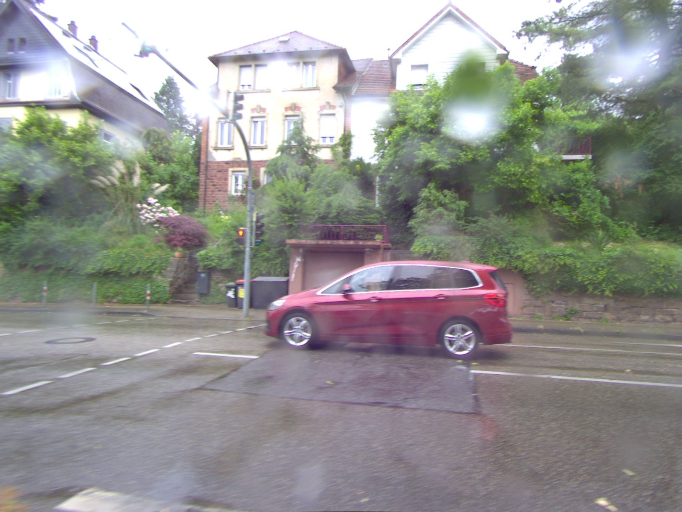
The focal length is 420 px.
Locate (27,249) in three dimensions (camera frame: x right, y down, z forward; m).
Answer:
(-13.12, -0.26, 18.07)

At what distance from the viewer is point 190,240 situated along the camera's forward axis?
18.5m

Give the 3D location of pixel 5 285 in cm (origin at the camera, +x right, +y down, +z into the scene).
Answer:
(-1422, 121, 1831)

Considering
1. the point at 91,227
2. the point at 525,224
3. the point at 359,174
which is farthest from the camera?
the point at 359,174

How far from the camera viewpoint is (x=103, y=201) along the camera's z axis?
22356mm

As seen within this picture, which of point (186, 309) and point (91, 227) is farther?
point (91, 227)

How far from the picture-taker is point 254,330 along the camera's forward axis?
53.5 feet

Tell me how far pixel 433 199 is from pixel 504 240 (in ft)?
9.68

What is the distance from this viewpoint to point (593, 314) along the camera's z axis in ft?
44.1

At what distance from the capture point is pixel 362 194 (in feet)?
62.2

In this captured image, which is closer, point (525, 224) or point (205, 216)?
point (525, 224)

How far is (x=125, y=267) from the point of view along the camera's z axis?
17.4m

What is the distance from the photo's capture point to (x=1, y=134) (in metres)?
19.6

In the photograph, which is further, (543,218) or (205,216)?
(205,216)

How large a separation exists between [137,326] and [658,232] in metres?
22.1

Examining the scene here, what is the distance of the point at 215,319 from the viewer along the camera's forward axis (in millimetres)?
16819

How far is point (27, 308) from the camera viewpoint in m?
15.6

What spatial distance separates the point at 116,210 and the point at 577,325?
1973 cm

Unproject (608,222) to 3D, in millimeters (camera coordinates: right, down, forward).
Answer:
(11101, -1317, 17040)

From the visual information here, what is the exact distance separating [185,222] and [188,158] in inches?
405

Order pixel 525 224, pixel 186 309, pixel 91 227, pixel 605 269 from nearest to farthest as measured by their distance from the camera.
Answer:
1. pixel 605 269
2. pixel 186 309
3. pixel 525 224
4. pixel 91 227

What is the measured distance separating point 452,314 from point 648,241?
14153mm

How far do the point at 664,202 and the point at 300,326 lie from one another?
18.8 metres
